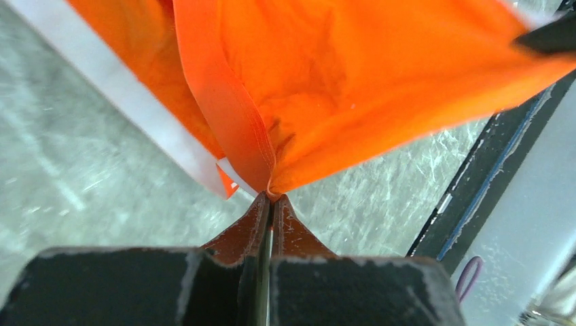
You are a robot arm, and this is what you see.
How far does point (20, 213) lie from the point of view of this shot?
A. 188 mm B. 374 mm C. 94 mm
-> A.
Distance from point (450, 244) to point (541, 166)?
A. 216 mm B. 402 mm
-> A.
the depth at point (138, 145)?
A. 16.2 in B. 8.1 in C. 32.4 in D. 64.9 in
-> B.
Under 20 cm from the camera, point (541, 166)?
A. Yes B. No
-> B.
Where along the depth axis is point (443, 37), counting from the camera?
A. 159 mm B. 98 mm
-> A.
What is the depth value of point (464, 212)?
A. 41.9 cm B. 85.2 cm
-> A.
